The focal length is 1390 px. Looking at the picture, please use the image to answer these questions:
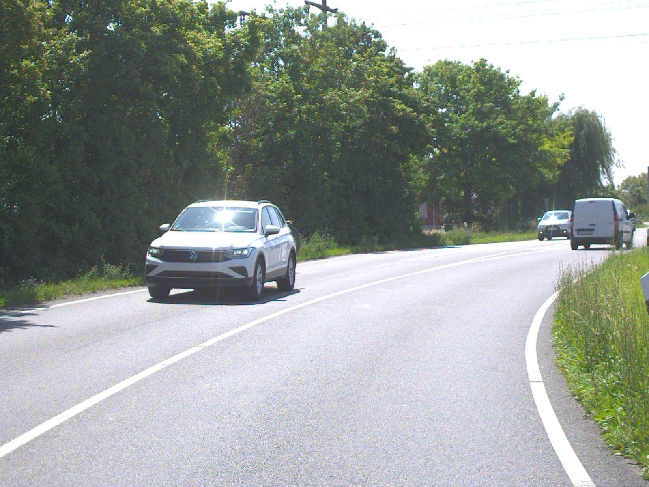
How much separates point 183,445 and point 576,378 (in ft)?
16.0

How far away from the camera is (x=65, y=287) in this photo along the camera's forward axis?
23.1 m

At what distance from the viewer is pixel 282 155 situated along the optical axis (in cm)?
4455

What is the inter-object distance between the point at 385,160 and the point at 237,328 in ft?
123

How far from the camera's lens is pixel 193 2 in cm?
3152

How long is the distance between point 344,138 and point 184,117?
13399 millimetres

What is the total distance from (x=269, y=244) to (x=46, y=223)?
5990 mm

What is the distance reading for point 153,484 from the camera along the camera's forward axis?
7.93 metres

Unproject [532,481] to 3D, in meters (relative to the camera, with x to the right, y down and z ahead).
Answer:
(1.23, 1.39, 8.19)

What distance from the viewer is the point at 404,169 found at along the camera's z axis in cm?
5817

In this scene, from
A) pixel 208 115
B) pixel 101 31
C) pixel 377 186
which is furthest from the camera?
pixel 377 186

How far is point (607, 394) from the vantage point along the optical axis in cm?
1069

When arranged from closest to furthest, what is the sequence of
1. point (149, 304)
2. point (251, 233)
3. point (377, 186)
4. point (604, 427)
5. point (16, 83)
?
point (604, 427), point (149, 304), point (251, 233), point (16, 83), point (377, 186)

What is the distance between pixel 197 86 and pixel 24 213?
21.8 feet

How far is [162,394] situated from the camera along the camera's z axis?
11.6 metres

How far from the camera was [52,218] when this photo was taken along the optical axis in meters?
26.7

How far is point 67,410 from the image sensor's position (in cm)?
1070

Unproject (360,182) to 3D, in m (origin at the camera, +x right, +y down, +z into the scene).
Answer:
(1.36, -2.25, 51.84)

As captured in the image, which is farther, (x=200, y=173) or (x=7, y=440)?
(x=200, y=173)

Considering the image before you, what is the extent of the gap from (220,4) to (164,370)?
24.0 m

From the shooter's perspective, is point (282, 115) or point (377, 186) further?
point (377, 186)

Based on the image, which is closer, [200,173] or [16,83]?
[16,83]

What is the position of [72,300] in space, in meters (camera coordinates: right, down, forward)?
(-4.02, 0.91, 22.19)
